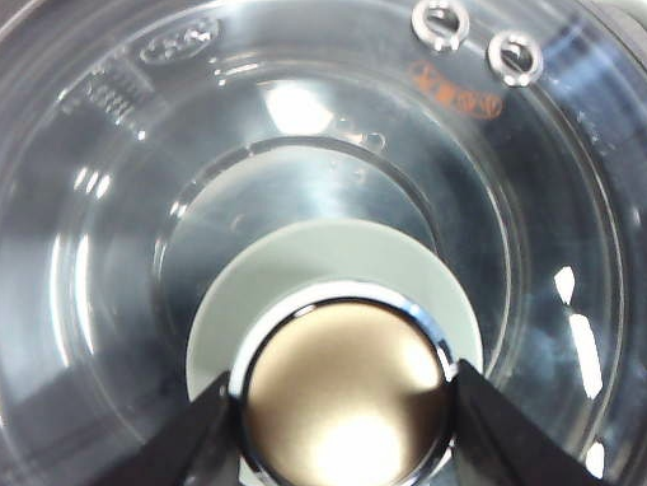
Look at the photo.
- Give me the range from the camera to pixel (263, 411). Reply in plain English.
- Roughly 4.5 in from the viewpoint.
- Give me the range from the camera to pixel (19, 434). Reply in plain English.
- Roughly 7.6 in from the viewpoint.
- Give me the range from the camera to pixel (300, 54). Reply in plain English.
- Roughly 8.3 in from the viewpoint.
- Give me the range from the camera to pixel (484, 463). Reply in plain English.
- Roughly 3.6 in from the viewpoint.
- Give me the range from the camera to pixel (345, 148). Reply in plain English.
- Roughly 10.9 in from the viewpoint.
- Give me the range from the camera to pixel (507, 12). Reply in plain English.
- Roughly 6.9 in from the viewpoint.
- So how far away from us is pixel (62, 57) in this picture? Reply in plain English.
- The camera is 6.9 in from pixel (62, 57).
